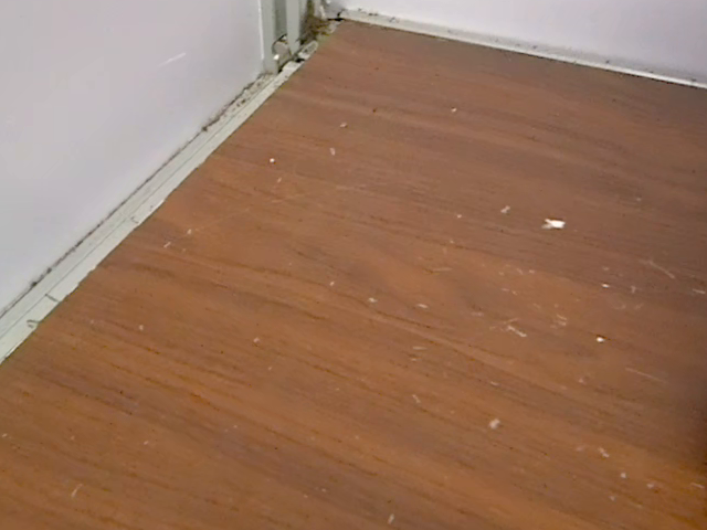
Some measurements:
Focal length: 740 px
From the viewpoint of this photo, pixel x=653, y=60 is 17.7 in away.
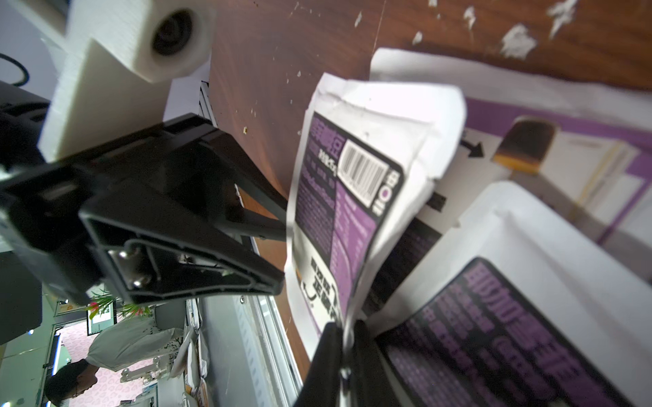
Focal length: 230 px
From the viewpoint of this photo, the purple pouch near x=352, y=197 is 3.5 in away.
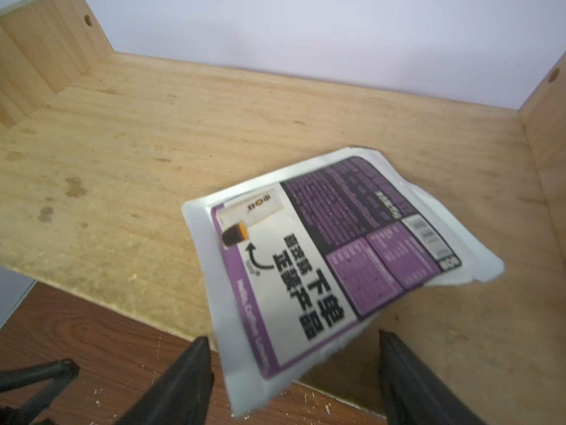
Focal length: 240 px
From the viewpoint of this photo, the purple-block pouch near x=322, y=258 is 4.0 in away.
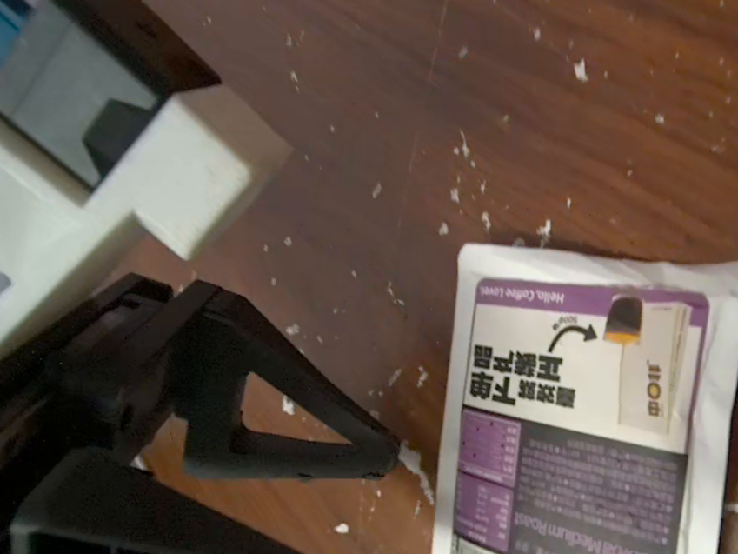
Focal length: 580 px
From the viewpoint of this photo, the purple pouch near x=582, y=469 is 6.5 in away.
